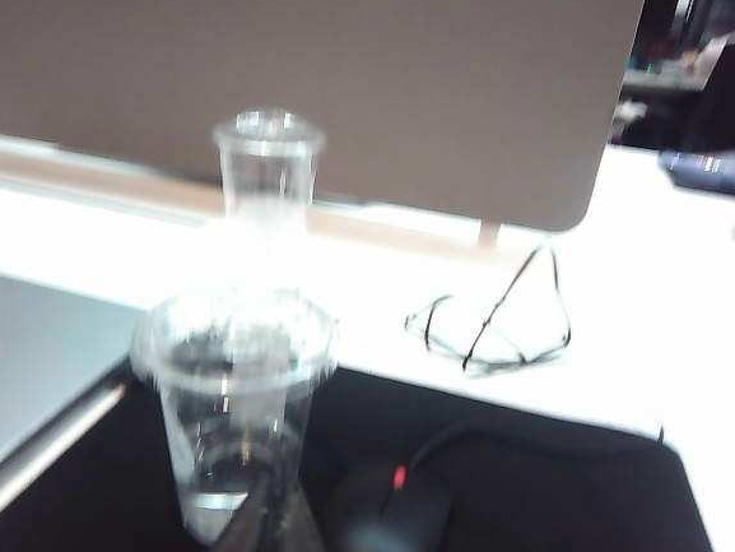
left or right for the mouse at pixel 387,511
right
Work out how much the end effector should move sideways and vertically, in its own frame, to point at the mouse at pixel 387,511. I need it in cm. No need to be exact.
3 right / 16 down
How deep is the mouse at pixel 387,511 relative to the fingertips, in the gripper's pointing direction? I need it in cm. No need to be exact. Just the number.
12
